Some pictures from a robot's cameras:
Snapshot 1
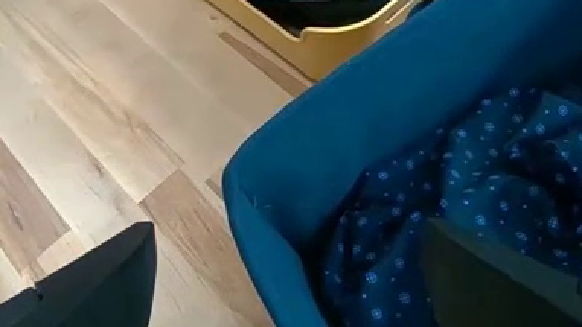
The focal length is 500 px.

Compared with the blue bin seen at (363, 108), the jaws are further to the left in the image.
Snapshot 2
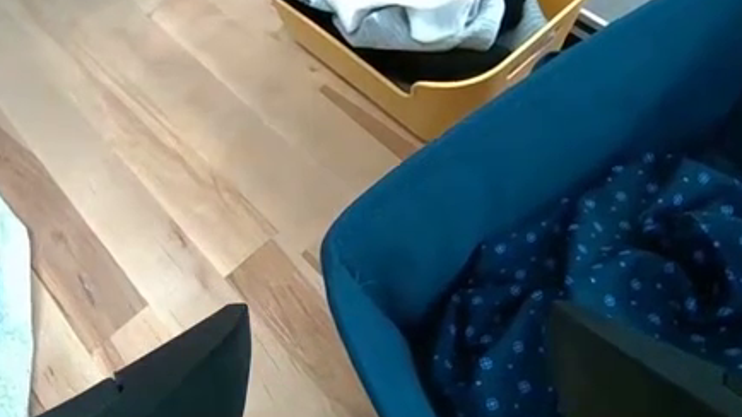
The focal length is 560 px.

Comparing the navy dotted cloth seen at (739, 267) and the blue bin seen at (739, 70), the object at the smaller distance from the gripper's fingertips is the navy dotted cloth.
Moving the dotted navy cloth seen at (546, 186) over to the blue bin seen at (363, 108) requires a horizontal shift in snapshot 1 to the left.
